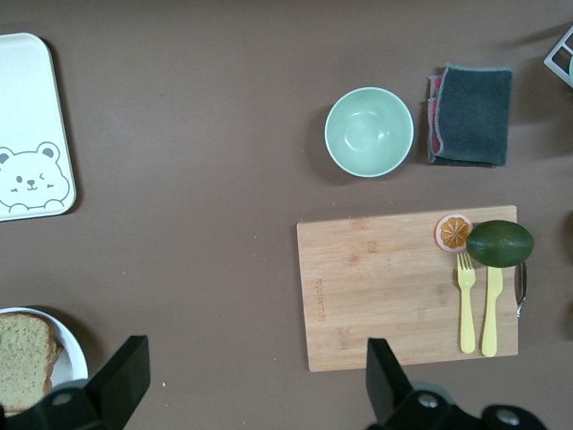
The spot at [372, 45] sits 53.6 centimetres from the camera.
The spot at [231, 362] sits 59.8 centimetres from the camera.
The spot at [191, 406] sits 60.9 centimetres from the camera.
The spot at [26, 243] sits 57.9 centimetres from the camera.
